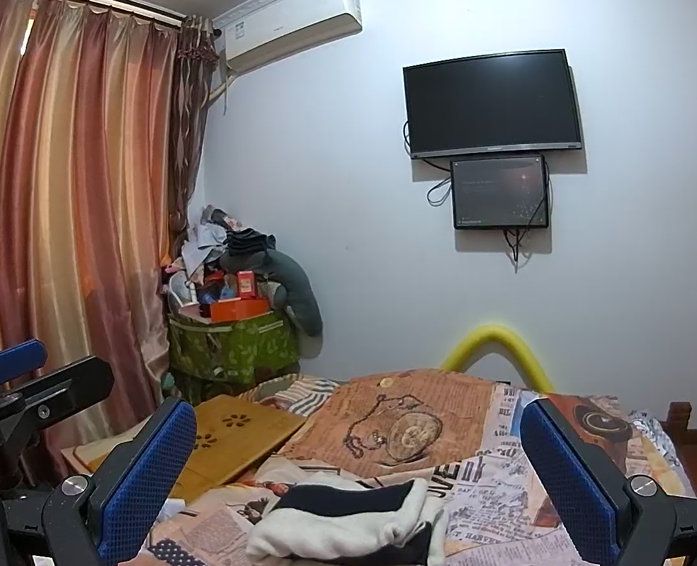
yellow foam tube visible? Yes.
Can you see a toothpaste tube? No.
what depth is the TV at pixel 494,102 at 1.40 m.
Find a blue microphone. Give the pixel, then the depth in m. Not in frame.
